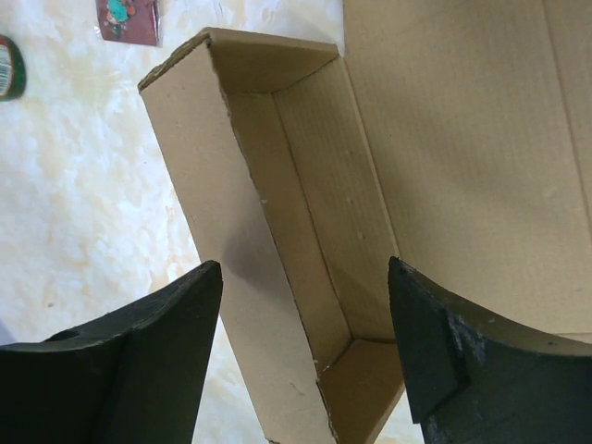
**Question:** In the direction the gripper is pointing, how far off is the cardboard at x=430, y=145?
**Answer:** 7.1 centimetres.

**Question:** Tell me the sideways offset of the cardboard at x=430, y=145 relative to the end effector.
**Answer:** Right: 6.6 centimetres.

